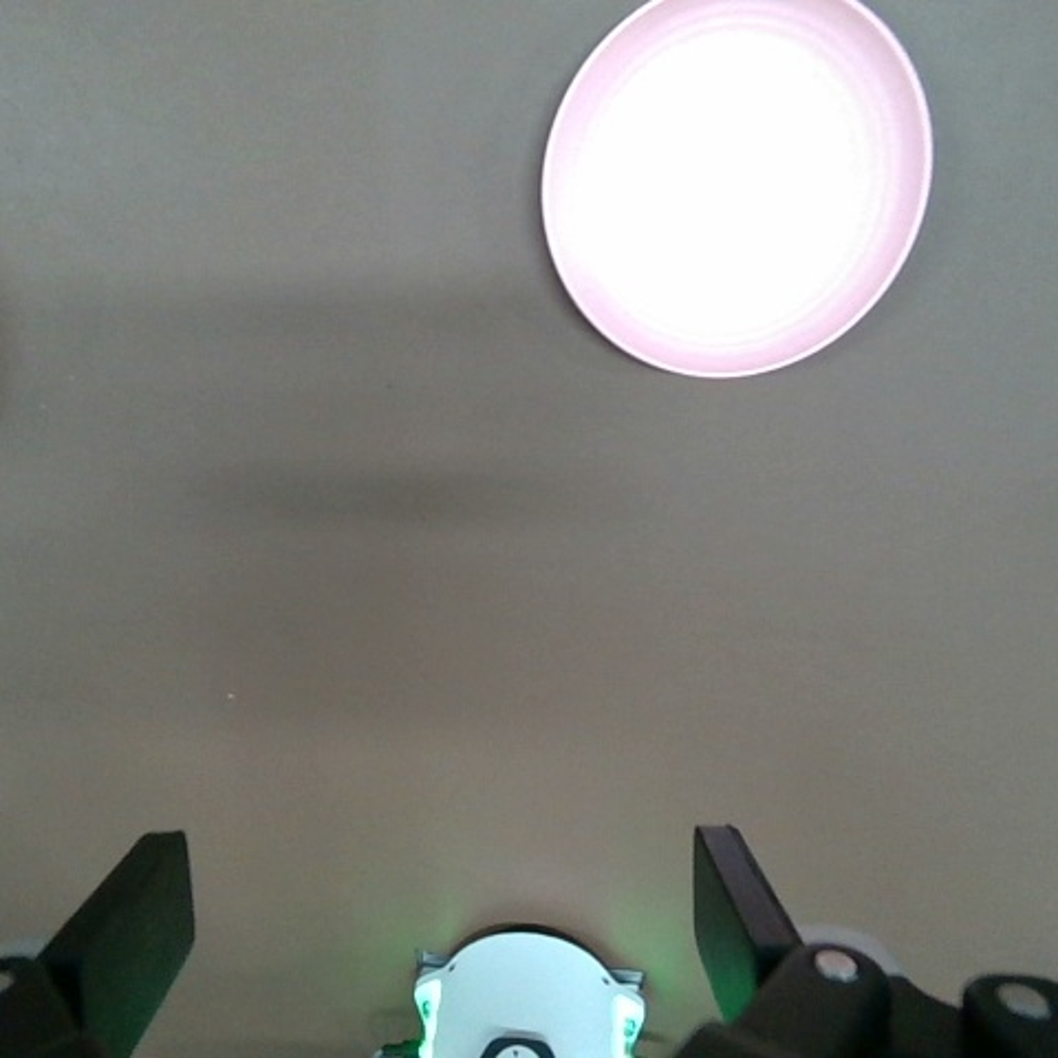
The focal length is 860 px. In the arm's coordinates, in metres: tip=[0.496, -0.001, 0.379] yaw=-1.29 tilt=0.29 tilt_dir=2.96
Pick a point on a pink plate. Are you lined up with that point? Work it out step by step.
Pink plate: pixel (737, 186)
Spot straight below the gripper: (557, 401)
Gap right in the picture ~ 0.094 m
Gap up in the picture ~ 0.120 m
Picture right, in the arm's axes = (cos(yaw), sin(yaw)) = (cos(-1.29), sin(-1.29)) = (0.277, -0.961)
Picture up, in the arm's axes = (-sin(yaw), cos(yaw)) = (0.961, 0.277)
Move = gap right * picture right + gap up * picture up = 0.094 * (0.277, -0.961) + 0.120 * (0.961, 0.277) = (0.141, -0.057) m
Target = tip + move = (0.496, -0.001) + (0.141, -0.057) = (0.637, -0.058) m
Distance to move = sqrt(0.141**2 + (-0.057)**2) = 0.152 m
Lined up (within 0.02 m)? 0.152 >= 0.02, so no
